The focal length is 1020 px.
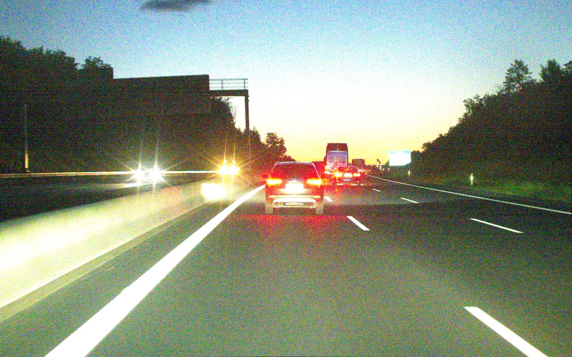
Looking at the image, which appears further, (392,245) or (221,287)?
(392,245)

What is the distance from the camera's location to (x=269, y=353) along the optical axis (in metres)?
8.31

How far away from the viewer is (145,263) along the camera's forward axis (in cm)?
1571

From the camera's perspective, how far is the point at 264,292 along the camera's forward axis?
482 inches

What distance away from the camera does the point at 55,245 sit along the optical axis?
13201mm

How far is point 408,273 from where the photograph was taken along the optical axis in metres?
14.5

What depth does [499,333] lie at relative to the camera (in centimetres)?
950

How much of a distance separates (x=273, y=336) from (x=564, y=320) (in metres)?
3.18

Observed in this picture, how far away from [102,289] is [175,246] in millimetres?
6260

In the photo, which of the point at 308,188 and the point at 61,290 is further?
the point at 308,188

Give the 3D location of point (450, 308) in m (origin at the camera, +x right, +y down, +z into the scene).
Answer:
(1.80, 1.44, 11.03)

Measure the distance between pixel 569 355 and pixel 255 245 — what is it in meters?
11.0

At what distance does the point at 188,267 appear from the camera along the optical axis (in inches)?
585

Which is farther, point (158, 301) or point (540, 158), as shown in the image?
point (540, 158)

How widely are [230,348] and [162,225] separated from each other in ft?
48.0

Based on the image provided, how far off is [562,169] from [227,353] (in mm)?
59224

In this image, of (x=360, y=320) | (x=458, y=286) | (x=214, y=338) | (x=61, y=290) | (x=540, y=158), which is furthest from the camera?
(x=540, y=158)

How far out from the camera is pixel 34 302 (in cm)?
1101

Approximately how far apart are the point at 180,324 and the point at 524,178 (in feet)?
183

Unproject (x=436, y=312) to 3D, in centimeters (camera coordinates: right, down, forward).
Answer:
(163, 147, 1094)

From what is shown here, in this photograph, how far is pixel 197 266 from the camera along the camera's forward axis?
15137 millimetres

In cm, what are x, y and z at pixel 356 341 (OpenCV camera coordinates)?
(63, 145, 893)

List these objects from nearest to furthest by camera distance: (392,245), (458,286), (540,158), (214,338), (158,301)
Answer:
(214,338), (158,301), (458,286), (392,245), (540,158)
